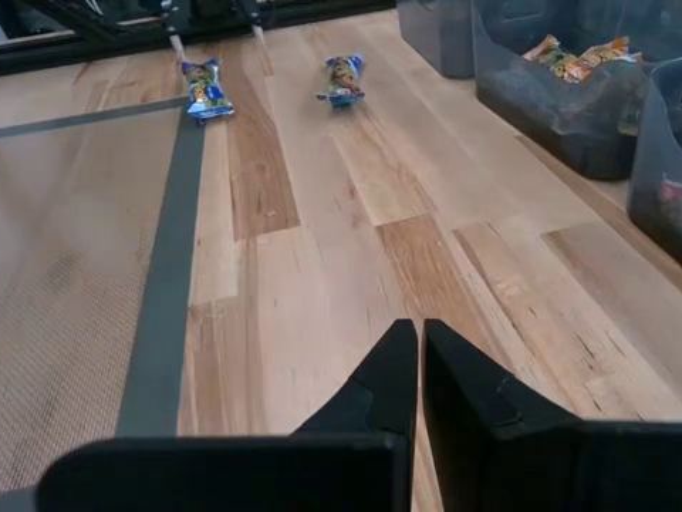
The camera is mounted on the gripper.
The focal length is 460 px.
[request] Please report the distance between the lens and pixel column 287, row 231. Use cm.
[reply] It's 30.2 cm away.
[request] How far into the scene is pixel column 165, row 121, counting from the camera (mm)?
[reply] It's 456 mm away.
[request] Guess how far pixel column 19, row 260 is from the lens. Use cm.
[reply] I'd say 31.5 cm.
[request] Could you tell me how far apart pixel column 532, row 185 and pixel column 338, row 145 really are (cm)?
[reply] Looks like 15.6 cm.
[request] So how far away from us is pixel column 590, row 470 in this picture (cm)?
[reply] 3.5 cm or so.
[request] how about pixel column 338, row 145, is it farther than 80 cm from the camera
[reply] No.
